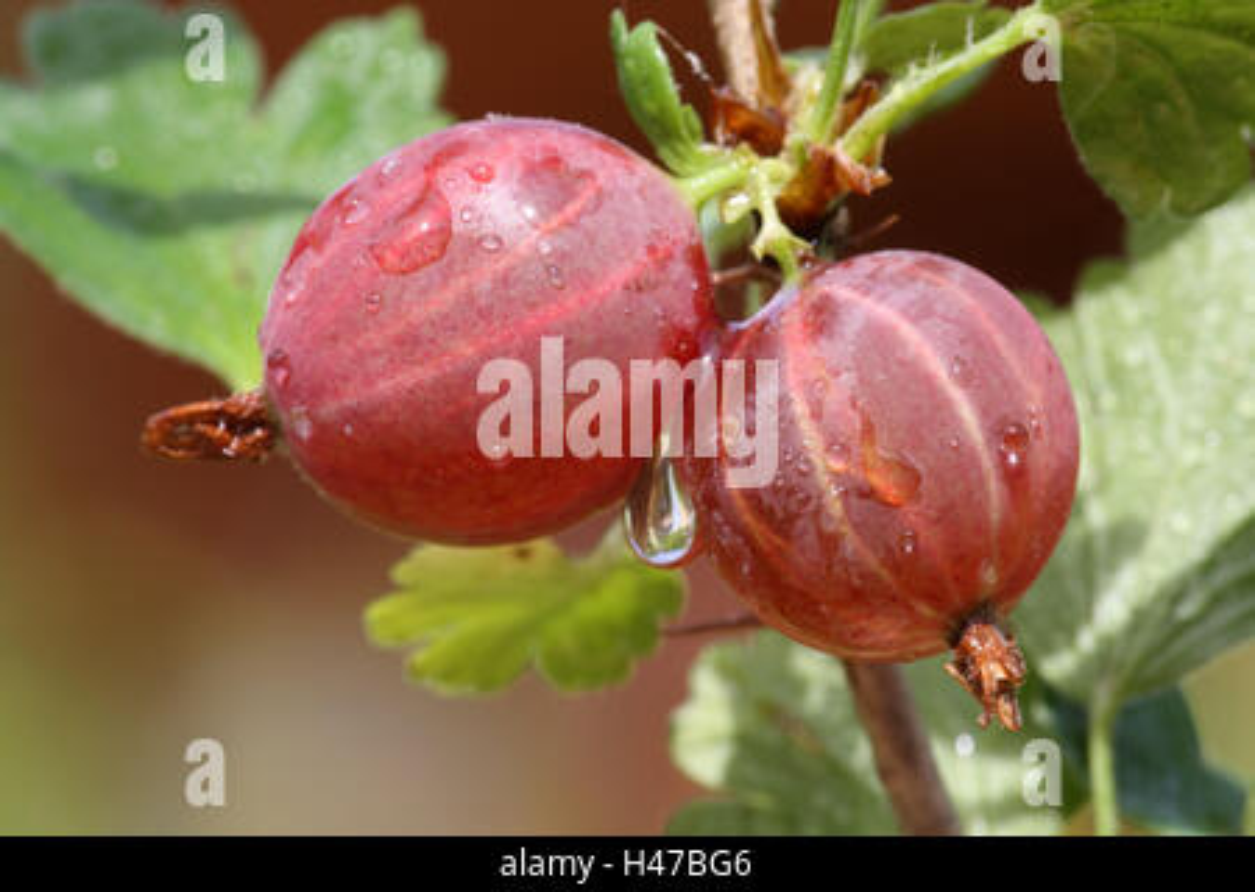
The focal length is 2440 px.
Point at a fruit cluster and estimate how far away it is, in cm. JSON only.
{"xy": [628, 285], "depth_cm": 10.5}
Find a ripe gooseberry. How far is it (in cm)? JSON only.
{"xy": [899, 469], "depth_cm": 10.2}
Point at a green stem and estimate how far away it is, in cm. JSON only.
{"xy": [1103, 767], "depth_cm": 14.3}
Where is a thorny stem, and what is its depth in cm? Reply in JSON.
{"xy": [902, 751], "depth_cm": 12.1}
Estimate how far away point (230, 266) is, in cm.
16.3
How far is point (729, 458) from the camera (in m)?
0.106
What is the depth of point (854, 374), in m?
0.104
